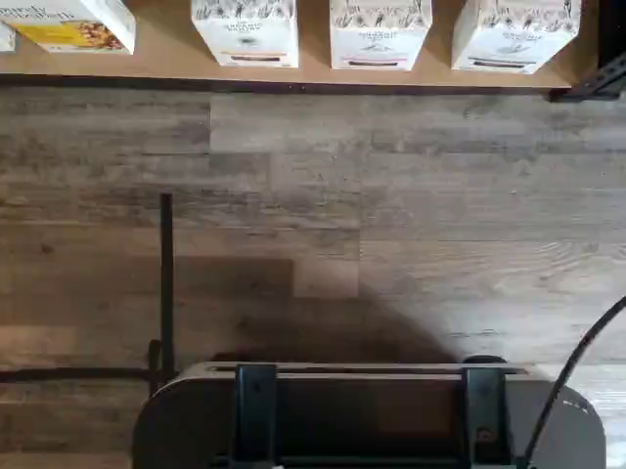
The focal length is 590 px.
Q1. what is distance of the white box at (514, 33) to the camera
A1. roughly 0.718 m

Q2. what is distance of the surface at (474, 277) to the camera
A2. roughly 0.956 m

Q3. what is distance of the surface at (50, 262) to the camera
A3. roughly 0.973 m

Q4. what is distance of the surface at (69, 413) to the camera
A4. roughly 0.970 m

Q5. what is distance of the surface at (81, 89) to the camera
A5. roughly 0.972 m

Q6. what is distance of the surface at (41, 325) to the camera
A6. roughly 0.973 m

